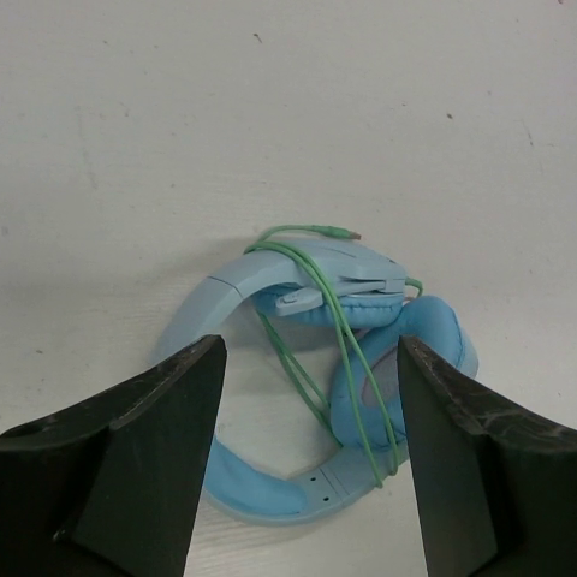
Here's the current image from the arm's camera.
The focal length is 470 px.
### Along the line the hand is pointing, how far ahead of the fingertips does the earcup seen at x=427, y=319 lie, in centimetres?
10.5

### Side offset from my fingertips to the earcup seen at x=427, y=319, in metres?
0.072 to the right

